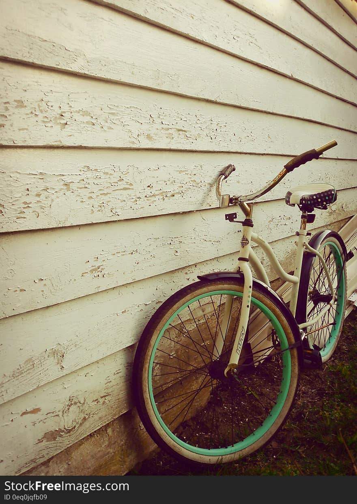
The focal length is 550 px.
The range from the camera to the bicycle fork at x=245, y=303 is 6.1 feet.
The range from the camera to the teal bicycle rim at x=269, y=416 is 6.6 feet.
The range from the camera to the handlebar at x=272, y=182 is 6.0 feet.
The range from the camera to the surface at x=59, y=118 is 4.9 feet.
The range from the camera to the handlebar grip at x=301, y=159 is 6.0 feet.
